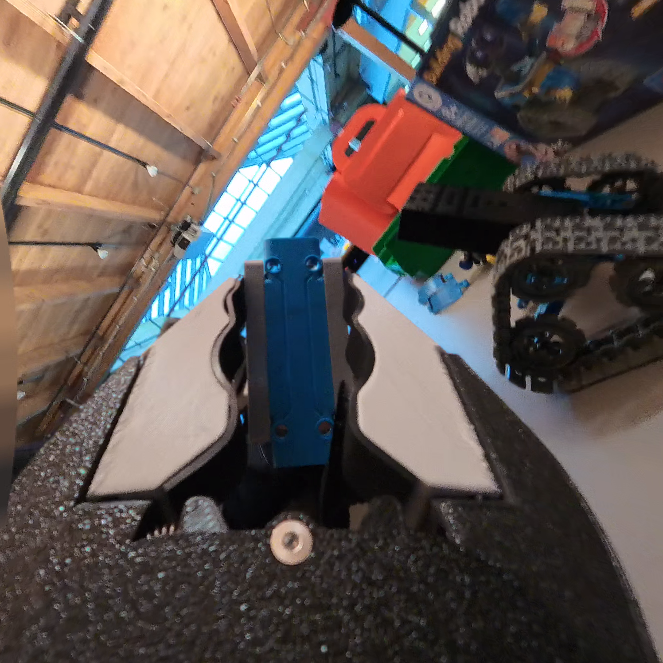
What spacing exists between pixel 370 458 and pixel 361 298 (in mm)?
57

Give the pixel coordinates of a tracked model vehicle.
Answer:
(608, 280)

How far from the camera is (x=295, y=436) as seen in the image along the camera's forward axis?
0.137 metres

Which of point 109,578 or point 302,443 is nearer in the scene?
point 109,578

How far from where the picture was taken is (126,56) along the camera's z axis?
2.909m

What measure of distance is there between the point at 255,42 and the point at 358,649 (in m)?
5.697

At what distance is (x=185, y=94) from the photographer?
12.766 feet

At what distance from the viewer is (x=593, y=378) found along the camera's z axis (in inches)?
8.34

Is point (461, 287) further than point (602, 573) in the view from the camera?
Yes

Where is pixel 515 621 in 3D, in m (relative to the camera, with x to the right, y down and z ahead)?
(0.022, 0.035, 0.048)

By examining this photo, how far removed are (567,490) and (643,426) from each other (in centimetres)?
14.6

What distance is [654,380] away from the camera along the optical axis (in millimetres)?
186

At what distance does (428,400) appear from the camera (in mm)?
82

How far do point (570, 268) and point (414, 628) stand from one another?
0.198 m

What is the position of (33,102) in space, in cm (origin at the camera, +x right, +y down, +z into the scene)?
(-231.5, -178.1, 245.6)

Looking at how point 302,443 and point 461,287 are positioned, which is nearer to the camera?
point 302,443

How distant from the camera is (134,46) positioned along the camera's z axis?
2.906 meters

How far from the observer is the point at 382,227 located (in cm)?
84.0
